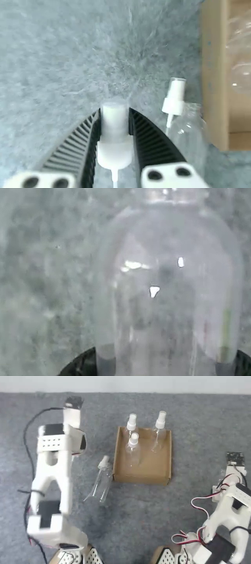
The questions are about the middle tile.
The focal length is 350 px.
Input: How far does the camera sit from the grey mat at x=1, y=231?
Output: 5 inches
Input: How far does the camera sit from the spot at pixel x=221, y=317?
Output: 5 inches
Input: How far does the camera sit from the spot at pixel x=175, y=218?
Output: 5 inches
Input: How far does the camera sit from the spot at pixel x=114, y=212?
Output: 5 inches
Input: How far does the camera sit from the spot at pixel x=176, y=202?
Output: 5 inches
Input: How far does the camera sit from the spot at pixel x=195, y=211?
Output: 5 inches
Input: From this vantage point, how far off is the spot at pixel x=64, y=334?
Output: 6 inches
